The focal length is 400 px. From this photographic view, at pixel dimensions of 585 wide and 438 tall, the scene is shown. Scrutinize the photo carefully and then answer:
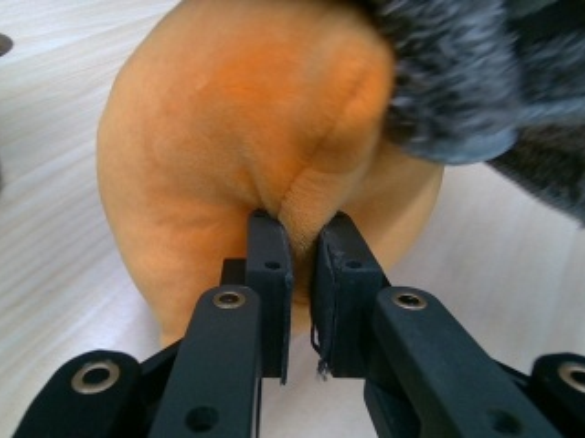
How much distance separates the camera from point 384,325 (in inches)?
2.76

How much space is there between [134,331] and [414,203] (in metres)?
0.122

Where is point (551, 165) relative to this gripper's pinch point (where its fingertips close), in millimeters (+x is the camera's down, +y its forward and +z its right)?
(-24, 15, 79)

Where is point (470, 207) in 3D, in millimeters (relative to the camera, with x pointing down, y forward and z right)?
(-7, 252, 109)

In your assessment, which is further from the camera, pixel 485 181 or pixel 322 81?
pixel 485 181

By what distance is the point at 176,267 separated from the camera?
0.110 m

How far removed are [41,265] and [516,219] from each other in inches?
10.38

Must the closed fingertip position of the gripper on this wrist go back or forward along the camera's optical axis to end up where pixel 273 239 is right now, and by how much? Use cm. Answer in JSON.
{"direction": "back", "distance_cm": 2.5}

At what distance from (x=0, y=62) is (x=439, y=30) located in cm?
31.7

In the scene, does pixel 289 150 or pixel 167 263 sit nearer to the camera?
pixel 289 150

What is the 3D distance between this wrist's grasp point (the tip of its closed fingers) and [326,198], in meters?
0.025

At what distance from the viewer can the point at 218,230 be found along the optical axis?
0.338 feet

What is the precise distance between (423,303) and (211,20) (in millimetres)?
82

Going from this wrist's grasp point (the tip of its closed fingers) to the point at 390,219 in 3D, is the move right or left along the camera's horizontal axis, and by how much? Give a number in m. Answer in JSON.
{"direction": "right", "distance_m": 0.028}

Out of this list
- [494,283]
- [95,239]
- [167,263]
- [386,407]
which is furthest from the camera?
[494,283]

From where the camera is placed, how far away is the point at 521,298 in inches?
8.30

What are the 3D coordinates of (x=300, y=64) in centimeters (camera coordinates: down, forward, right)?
(-3.8, 9.8, 0.2)

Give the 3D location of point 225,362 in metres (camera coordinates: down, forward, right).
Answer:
(0.020, 0.056, -0.010)

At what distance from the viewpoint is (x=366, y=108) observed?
82mm

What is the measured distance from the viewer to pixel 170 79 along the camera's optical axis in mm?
88

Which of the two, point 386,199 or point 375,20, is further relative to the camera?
point 386,199

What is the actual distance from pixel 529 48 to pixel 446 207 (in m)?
0.160

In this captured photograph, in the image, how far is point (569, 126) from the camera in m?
0.116

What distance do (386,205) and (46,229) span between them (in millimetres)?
164

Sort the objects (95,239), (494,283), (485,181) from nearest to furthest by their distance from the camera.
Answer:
(95,239)
(494,283)
(485,181)

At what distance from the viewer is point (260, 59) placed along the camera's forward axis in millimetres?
100

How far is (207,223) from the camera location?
102 mm
